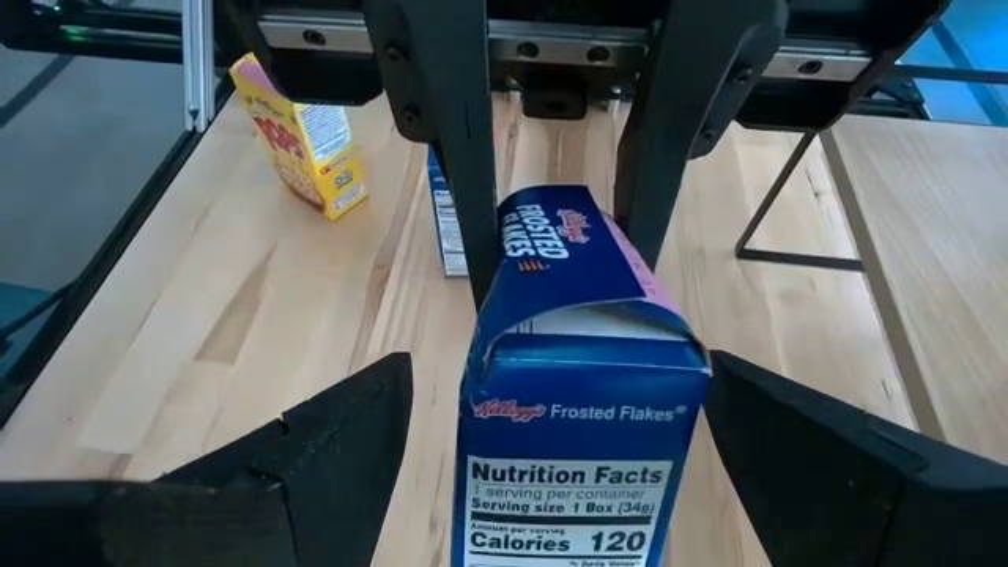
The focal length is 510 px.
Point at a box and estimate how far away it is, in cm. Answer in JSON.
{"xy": [586, 363], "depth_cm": 7.8}
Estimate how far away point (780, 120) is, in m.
0.166
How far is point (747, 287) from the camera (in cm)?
42.4
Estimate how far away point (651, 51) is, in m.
0.125
